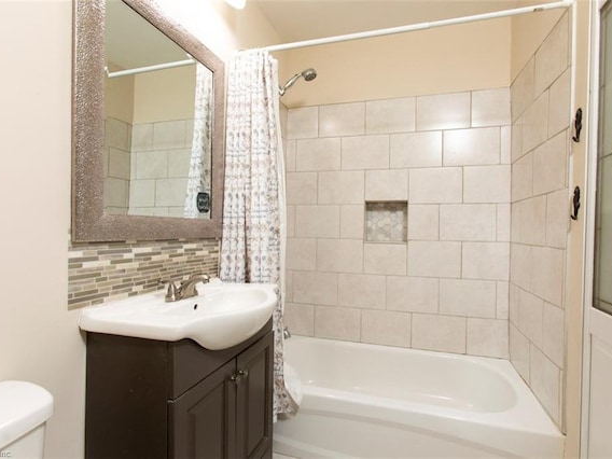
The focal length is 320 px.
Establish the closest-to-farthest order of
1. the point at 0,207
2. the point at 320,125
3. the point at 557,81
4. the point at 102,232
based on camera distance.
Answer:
the point at 0,207 → the point at 102,232 → the point at 557,81 → the point at 320,125

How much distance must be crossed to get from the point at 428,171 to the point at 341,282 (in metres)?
1.00

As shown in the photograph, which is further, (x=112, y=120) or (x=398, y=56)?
(x=398, y=56)

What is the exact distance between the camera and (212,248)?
162 cm

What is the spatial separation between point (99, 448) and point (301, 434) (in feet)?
3.24

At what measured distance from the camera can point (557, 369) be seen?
4.36ft

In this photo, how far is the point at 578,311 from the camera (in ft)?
3.94

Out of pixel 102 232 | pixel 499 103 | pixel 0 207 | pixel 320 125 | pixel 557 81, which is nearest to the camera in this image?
pixel 0 207

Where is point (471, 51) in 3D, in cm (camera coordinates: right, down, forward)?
(110, -118, 207)

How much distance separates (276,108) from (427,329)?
5.63ft

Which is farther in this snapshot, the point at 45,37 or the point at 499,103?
the point at 499,103

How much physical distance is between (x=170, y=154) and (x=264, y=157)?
1.40 feet

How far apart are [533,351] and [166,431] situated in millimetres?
1704

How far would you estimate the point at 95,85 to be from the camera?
103 centimetres

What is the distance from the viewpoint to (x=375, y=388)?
2192mm

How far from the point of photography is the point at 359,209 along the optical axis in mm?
2293

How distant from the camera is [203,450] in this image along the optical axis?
987 millimetres

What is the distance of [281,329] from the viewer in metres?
1.65

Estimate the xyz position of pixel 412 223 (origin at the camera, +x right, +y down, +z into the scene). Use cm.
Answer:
(74, -4, 218)

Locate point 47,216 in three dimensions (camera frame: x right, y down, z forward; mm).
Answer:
(-718, -38, 917)

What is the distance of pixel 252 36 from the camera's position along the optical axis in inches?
77.0

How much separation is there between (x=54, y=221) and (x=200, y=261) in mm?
668

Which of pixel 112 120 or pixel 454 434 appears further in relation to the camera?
pixel 454 434
